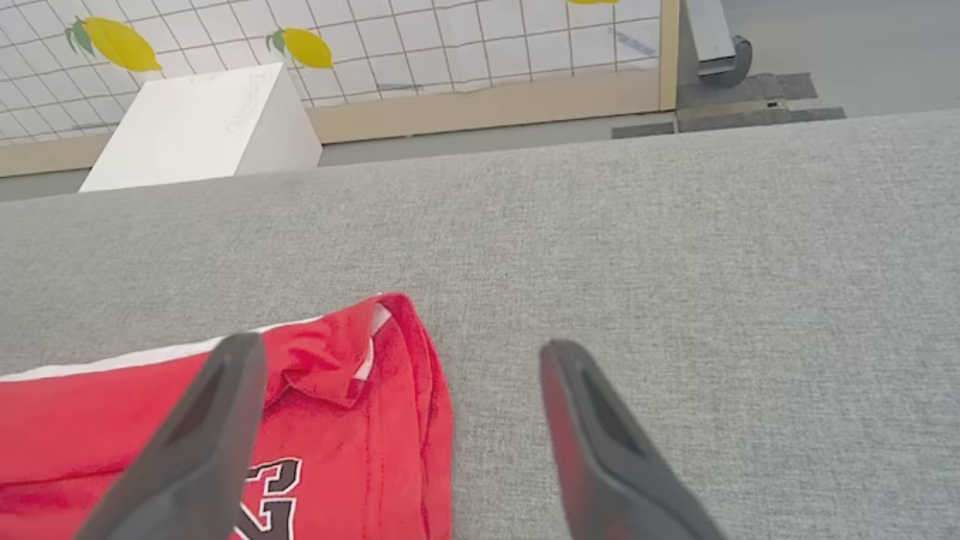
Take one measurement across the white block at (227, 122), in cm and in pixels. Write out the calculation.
Real span ≈ 24.9 cm
Opposite edges: (113, 135), (305, 114)
Span in the image = √((305 − 113)² + (135 − 114)²) = 193 px
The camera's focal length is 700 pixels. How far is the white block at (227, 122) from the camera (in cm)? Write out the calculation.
Distance from the camera = focal length × real span / span in the image = 700 × 24.9 / 193 = 90.3 cm
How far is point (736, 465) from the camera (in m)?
0.217
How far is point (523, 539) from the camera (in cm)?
22.1
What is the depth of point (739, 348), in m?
0.244
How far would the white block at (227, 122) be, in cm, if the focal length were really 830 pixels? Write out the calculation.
Distance from the camera = focal length × real span / span in the image = 830 × 24.9 / 193 = 107.1 cm
